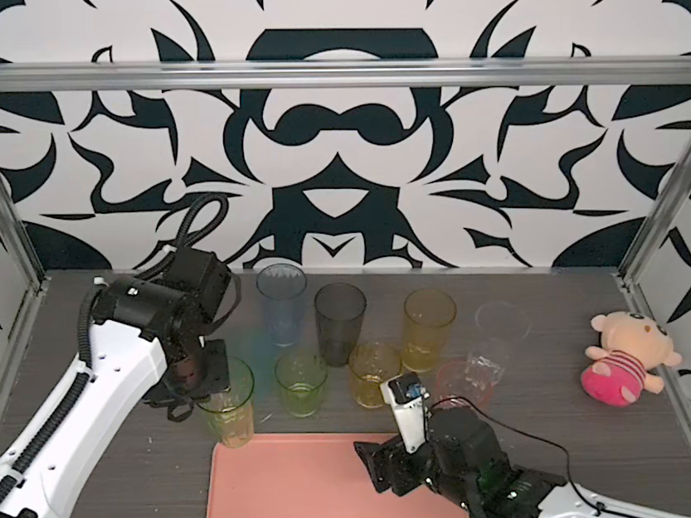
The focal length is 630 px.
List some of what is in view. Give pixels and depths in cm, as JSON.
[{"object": "tall blue glass", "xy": [281, 286], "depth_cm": 106.6}, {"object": "tall dark grey glass", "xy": [340, 308], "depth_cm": 102.0}, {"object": "short green glass", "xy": [298, 374], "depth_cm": 105.1}, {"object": "tall amber glass", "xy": [428, 312], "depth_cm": 100.4}, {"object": "tall clear glass", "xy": [498, 326], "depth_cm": 98.2}, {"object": "pink plush pig toy", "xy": [632, 352], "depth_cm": 104.1}]
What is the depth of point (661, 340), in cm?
104.7
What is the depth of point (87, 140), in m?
1.056
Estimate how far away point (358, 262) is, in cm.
127.9
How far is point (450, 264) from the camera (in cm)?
129.7
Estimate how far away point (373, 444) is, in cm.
78.6
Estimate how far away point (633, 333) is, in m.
1.060
